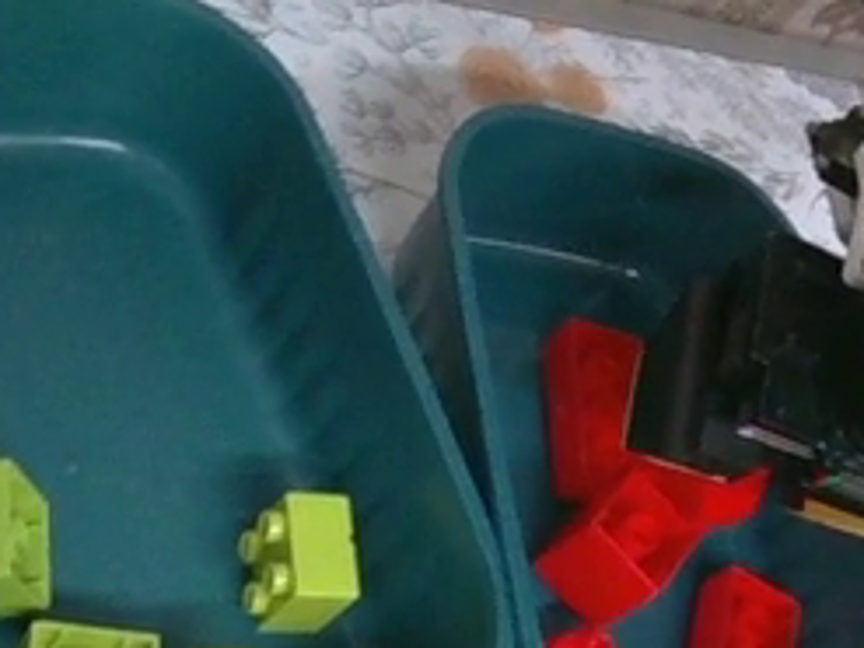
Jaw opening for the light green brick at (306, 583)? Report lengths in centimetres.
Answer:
around 3.1 centimeters
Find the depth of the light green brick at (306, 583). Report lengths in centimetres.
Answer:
around 38.1 centimeters
